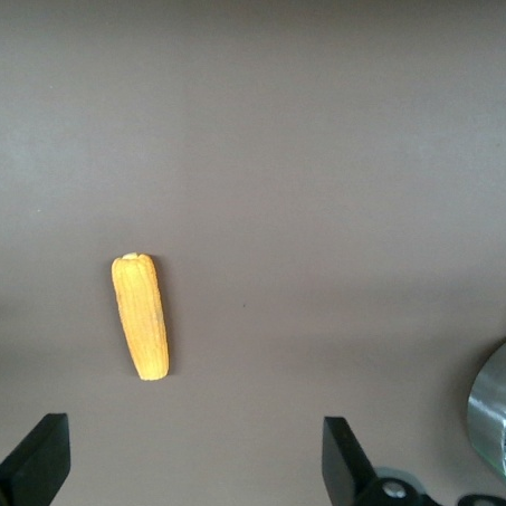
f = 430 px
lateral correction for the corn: left
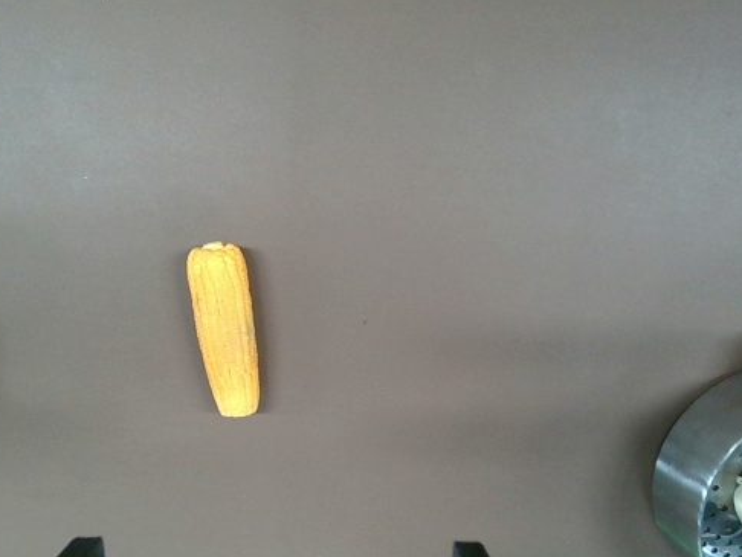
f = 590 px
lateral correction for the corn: left
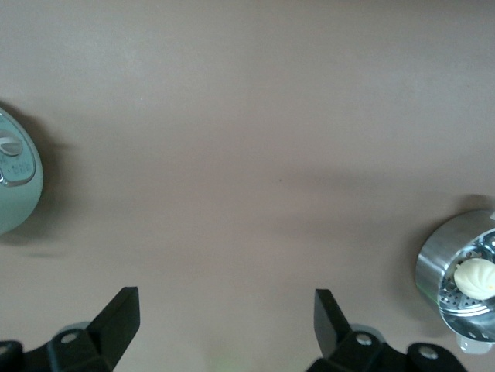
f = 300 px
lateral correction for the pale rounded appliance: left
